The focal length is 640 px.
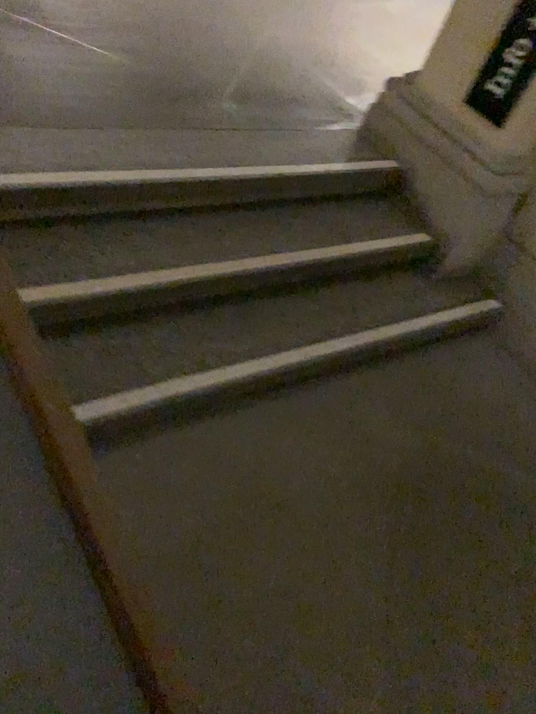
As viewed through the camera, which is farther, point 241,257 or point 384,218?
point 384,218

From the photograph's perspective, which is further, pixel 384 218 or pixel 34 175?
pixel 384 218

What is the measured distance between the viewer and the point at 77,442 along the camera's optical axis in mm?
1276

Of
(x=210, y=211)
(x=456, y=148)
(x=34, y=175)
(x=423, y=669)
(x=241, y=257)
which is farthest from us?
(x=456, y=148)

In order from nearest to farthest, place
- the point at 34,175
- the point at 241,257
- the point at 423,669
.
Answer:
1. the point at 423,669
2. the point at 34,175
3. the point at 241,257

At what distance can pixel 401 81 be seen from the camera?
279cm

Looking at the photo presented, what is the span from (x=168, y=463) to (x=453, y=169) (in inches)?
65.7

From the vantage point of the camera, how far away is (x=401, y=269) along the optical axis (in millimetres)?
2662

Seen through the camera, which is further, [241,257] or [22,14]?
[22,14]

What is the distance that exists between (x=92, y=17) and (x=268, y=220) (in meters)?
1.38

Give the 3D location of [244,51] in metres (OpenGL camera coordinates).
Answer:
(-0.12, 1.55, -3.22)

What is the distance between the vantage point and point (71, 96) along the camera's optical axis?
2.28m

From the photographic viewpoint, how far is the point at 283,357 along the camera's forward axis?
2076mm

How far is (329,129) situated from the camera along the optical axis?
2791 mm

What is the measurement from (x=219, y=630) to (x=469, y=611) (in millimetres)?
720

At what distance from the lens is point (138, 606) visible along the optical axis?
1133mm

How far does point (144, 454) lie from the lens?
1.82m

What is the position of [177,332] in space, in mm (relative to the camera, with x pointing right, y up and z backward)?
(-283, 75, -2009)

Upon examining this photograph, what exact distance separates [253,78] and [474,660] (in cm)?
254

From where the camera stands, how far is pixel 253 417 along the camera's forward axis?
2042 mm

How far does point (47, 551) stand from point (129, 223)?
1183mm

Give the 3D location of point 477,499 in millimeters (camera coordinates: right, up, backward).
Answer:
(684, -465, -2117)

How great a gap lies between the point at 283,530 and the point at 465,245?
1.50 meters
